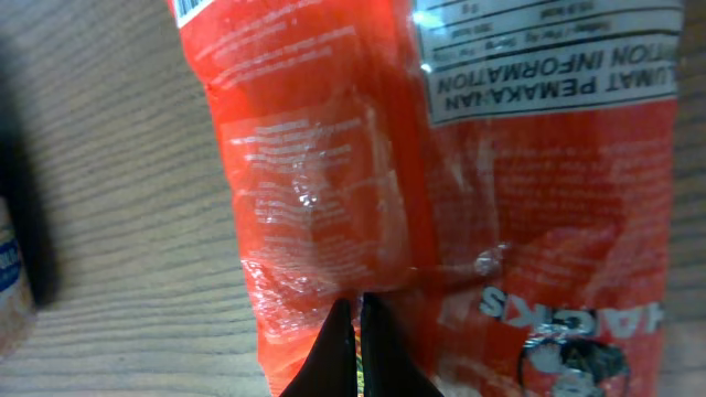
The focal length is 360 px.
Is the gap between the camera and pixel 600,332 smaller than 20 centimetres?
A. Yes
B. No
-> A
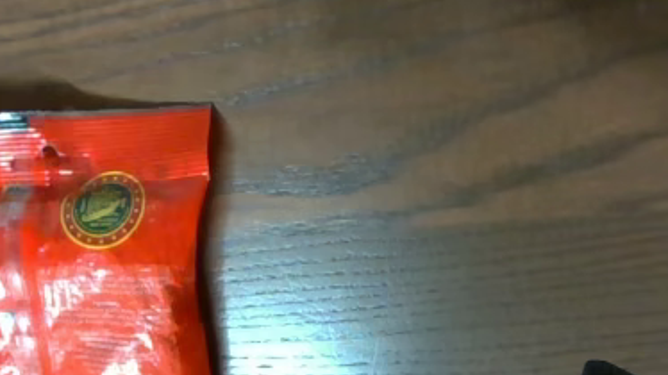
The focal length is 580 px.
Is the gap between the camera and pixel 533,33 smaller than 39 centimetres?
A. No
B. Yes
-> B
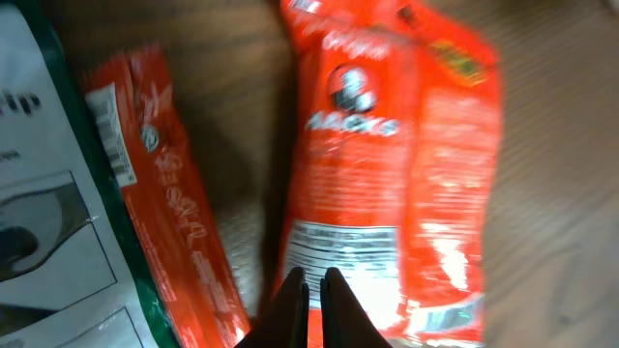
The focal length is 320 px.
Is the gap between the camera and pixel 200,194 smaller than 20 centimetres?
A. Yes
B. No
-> A
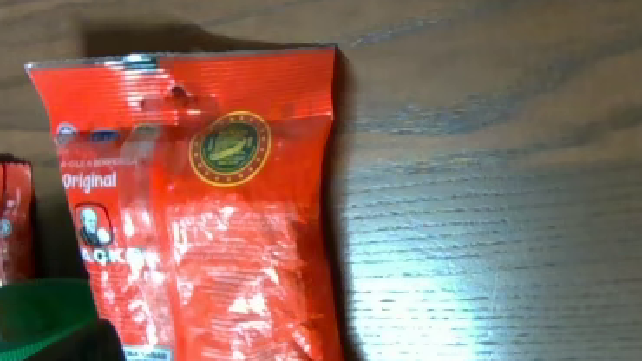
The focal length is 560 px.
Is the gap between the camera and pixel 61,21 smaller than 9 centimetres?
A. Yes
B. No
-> B
